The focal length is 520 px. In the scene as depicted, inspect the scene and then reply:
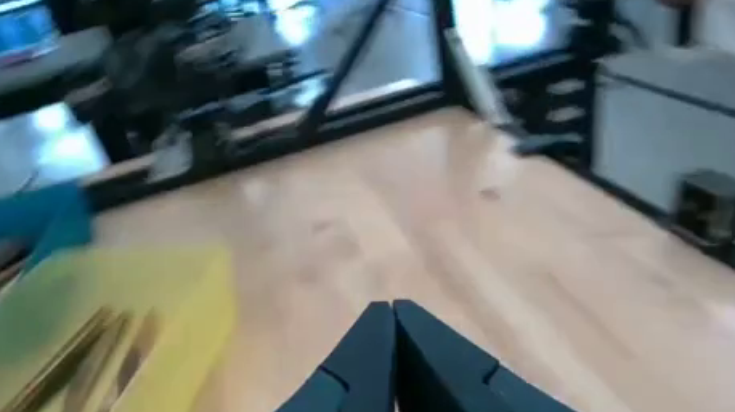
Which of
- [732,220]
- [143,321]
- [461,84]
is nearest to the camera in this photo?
[732,220]

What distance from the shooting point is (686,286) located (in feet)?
1.236

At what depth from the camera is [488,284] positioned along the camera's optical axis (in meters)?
0.417

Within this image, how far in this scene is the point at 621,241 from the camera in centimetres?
43.3

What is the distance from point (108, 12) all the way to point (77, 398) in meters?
0.336

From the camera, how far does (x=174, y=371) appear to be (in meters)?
0.336

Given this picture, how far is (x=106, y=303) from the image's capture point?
470mm

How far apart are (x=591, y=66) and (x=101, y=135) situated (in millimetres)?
875

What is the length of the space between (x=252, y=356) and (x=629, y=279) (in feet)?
0.952

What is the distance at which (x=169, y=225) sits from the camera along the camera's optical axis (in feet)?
2.035

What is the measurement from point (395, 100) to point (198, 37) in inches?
14.45

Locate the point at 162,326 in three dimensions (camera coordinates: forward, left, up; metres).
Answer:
(0.443, 0.181, -0.106)

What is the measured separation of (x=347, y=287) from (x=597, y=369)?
204 mm

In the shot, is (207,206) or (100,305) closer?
(100,305)

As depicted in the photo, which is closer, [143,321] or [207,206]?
[143,321]

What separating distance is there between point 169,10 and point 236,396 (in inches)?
13.80

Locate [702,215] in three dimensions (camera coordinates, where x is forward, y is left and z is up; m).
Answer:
(0.395, -0.246, -0.008)

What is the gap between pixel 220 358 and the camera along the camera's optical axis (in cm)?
39.8

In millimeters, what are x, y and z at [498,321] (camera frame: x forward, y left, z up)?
(379, -94, -84)

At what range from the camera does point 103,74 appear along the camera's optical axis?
47.1 centimetres

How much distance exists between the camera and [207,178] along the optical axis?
72.3 cm

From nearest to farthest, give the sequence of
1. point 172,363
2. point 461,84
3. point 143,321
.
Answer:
point 172,363
point 143,321
point 461,84
